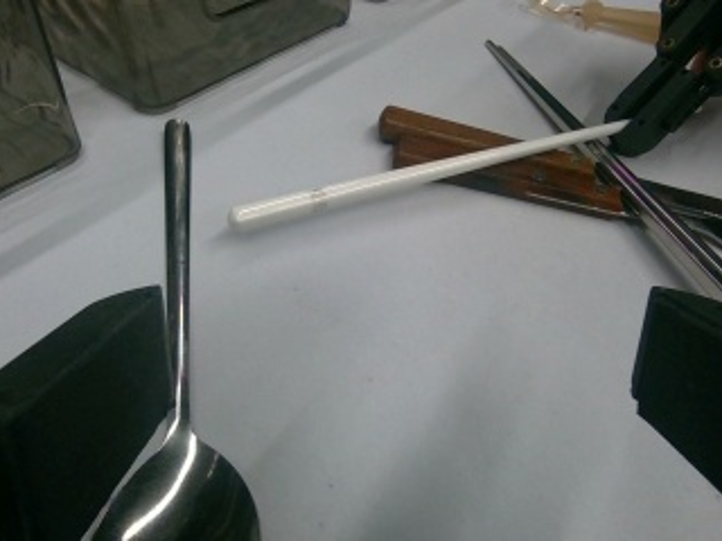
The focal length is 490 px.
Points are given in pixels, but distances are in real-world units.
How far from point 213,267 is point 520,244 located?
0.380ft

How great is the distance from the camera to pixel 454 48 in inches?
11.56

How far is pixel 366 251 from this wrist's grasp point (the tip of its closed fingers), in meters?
0.066

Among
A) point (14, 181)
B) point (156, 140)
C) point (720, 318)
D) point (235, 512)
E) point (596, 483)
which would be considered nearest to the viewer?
point (720, 318)

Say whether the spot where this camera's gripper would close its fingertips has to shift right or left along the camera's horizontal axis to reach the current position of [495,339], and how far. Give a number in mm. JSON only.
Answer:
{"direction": "right", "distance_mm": 36}

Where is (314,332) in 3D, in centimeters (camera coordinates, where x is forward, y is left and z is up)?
(15.3, 1.4, -1.9)

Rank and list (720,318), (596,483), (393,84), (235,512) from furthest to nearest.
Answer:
(393,84) > (596,483) > (235,512) > (720,318)

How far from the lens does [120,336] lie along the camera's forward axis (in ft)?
0.223

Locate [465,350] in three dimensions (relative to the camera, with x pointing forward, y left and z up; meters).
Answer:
(0.157, -0.033, -0.026)

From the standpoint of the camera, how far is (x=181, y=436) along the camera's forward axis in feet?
0.412

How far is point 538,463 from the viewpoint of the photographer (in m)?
0.137

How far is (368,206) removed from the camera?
193 millimetres

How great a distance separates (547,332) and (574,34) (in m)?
0.260

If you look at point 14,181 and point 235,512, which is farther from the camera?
point 14,181

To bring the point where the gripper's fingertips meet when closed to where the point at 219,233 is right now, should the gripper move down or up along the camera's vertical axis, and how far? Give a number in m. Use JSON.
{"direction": "up", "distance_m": 0.021}

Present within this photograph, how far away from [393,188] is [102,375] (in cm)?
14.5

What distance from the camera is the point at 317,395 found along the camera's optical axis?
140 millimetres

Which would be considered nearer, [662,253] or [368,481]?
[368,481]

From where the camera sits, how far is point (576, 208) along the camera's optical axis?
21.1 centimetres

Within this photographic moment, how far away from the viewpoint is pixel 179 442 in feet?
0.407

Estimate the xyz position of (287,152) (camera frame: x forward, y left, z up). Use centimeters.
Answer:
(20.7, 3.1, 5.0)

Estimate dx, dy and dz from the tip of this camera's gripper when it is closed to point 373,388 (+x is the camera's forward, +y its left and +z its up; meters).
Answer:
(0.030, 0.005, -0.027)

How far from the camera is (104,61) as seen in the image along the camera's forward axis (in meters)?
0.201

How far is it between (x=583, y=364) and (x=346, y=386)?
7.9 cm

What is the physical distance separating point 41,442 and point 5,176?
0.489ft

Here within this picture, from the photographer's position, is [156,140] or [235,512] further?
[156,140]

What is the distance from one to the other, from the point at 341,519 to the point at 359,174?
0.435 ft
